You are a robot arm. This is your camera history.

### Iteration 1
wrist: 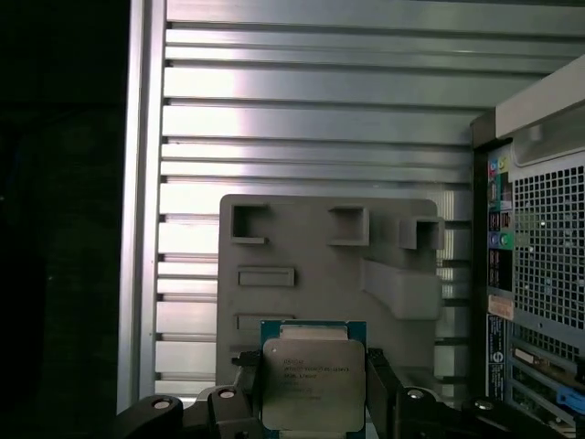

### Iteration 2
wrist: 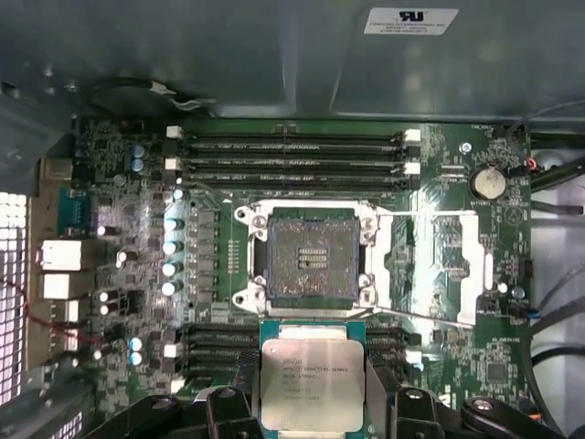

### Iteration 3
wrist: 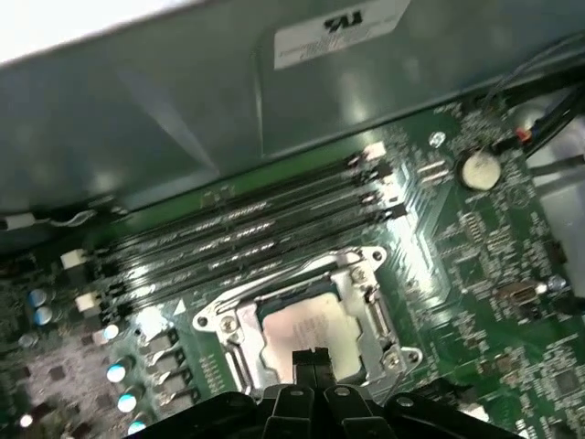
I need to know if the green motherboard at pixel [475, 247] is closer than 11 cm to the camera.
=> No
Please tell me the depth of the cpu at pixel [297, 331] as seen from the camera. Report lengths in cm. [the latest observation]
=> 17.6 cm
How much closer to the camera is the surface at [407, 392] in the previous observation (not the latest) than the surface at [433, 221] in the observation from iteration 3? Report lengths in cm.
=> 7.9 cm
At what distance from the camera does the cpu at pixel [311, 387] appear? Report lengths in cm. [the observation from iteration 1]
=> 15.0 cm
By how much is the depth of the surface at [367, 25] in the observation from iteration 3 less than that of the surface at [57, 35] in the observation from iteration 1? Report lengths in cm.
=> 110.6 cm
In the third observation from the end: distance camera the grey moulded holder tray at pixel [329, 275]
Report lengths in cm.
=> 36.1 cm
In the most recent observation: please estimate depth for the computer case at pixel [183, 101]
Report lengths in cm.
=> 8.4 cm
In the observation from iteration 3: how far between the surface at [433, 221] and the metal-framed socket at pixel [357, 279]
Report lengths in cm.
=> 5.2 cm
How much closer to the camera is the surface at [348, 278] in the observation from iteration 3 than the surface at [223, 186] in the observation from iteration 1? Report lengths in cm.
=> 18.9 cm
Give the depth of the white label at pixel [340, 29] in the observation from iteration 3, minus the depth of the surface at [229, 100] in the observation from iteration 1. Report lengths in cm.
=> -29.5 cm
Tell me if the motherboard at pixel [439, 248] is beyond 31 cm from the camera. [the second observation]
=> No
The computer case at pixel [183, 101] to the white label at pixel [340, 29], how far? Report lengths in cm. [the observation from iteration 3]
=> 3.8 cm
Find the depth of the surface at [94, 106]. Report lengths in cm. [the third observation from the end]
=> 118.1 cm
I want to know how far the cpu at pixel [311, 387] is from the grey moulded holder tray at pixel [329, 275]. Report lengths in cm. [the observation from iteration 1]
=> 21.4 cm
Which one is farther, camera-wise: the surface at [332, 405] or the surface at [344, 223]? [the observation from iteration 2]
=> The surface at [344, 223]
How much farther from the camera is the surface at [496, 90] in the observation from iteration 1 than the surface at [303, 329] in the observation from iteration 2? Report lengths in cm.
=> 22.0 cm
